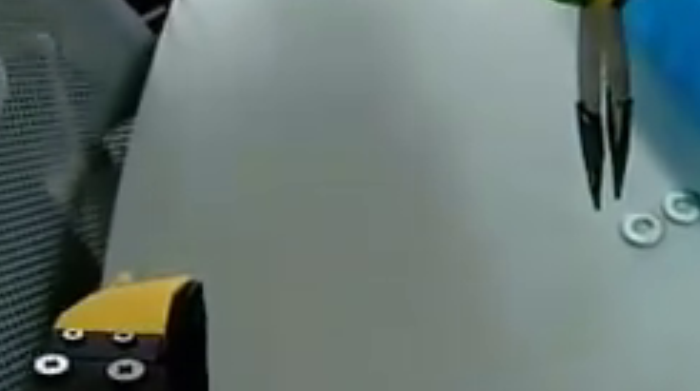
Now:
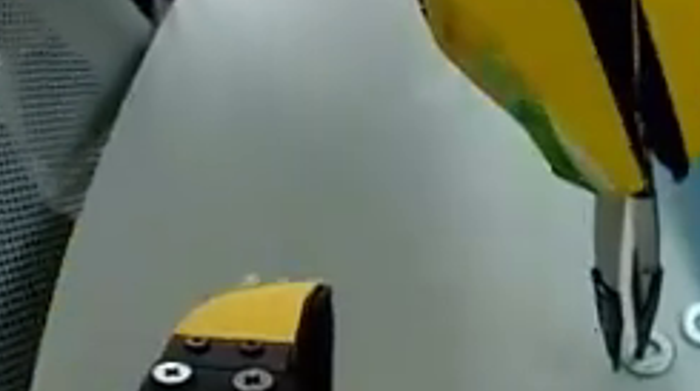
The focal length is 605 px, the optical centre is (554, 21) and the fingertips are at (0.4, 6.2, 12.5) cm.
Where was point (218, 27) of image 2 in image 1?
[215, 29]
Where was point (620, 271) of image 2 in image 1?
[599, 95]
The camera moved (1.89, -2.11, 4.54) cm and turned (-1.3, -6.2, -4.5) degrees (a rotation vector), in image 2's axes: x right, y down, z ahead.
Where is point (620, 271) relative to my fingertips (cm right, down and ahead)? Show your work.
In image 1: (599, 95)
Lens distortion: too large to triangulate
Estimated depth ≈ 11.5 cm
Right of the camera ≈ 1.3 cm
Down from the camera ≈ 5.1 cm
Offset = (right, down, depth) − fingertips = (1.3, 5.1, 11.5) − (0.4, 6.2, 12.5) = (0.9, -1.1, -1.0) cm
Between the fingers? maybe
